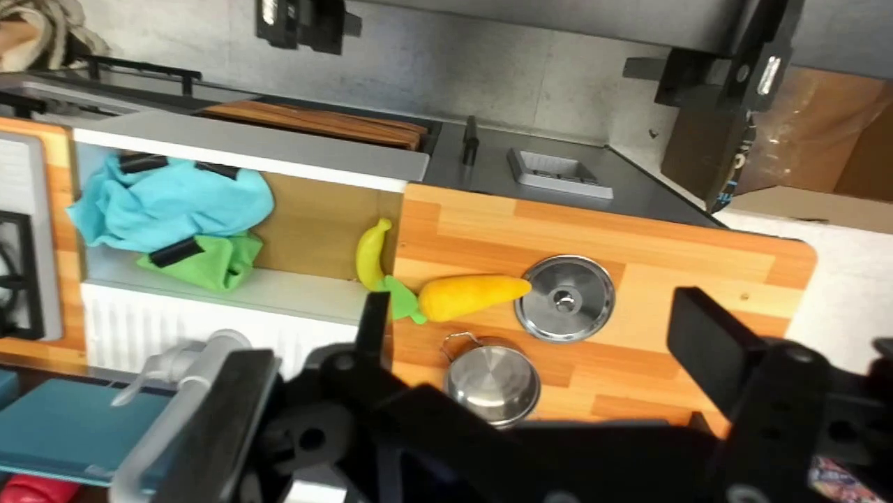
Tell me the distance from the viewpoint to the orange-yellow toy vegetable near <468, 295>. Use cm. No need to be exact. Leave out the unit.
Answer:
49
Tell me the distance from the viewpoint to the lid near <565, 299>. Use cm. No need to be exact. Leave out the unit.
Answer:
51
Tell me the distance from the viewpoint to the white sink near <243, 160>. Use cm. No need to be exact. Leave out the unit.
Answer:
54
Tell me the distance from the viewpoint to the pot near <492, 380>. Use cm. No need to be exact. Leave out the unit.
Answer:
54
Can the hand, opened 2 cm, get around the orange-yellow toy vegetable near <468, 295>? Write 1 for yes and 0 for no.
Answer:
0
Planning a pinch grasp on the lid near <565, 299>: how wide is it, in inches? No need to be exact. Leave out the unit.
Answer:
3
